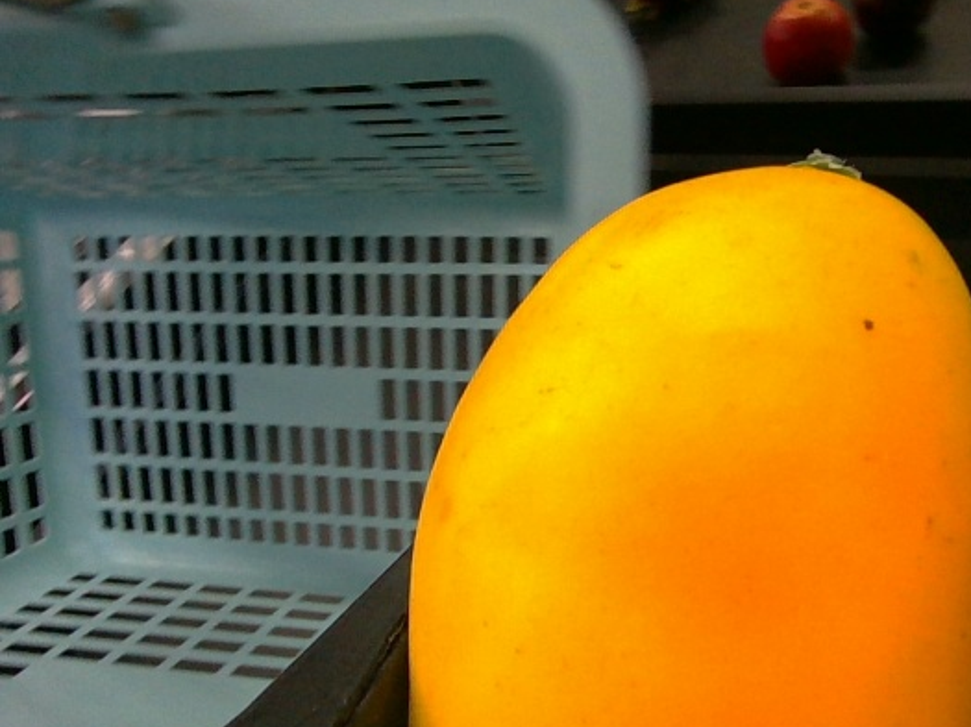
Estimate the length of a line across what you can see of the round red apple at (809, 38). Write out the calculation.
Physical size ~ 9.4 cm
Edge pixels: (764, 38), (853, 38)
Apparent size = 853 - 764 = 89 px
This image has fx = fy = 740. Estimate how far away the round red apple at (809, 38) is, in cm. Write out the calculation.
Distance from the camera = focal length * physical size / apparent size = 740 * 9.4 / 89 = 78.2 cm
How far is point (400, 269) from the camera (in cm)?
37.0
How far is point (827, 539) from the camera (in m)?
0.06
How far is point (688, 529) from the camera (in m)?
0.06
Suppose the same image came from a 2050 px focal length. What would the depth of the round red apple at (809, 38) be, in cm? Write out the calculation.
Distance from the camera = focal length * physical size / apparent size = 2050 * 9.4 / 89 = 216.5 cm
